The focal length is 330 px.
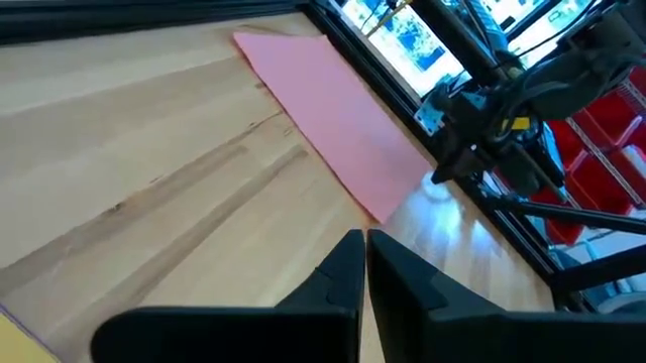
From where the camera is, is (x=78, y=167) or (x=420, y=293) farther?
(x=78, y=167)

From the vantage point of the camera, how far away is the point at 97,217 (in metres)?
0.213

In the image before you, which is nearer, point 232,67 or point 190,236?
point 190,236

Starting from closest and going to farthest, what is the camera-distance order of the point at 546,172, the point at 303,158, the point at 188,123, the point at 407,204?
the point at 188,123
the point at 303,158
the point at 407,204
the point at 546,172

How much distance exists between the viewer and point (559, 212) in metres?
0.608

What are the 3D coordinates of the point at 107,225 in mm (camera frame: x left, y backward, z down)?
(145, -215, 26)

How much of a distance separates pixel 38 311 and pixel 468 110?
1.489 feet

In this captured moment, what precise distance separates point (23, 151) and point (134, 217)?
76 mm

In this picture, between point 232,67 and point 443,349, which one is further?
point 232,67

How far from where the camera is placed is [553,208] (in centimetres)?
61.1

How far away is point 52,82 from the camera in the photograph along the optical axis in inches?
9.31

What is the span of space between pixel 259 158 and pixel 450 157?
0.285 metres

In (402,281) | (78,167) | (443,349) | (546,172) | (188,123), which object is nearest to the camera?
(443,349)

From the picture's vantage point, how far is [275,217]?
0.305m

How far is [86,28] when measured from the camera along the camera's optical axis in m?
0.275

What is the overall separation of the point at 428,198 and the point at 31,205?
47.0 cm

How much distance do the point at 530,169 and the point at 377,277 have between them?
1.319ft

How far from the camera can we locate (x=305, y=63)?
48.0 cm

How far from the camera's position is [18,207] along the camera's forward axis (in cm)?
19.0

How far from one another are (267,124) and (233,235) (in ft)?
0.470

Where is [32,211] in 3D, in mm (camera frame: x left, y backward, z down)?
(175, -193, 15)

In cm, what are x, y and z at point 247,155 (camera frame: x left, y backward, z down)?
(7.7, -32.1, -2.9)

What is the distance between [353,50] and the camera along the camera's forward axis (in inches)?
22.98
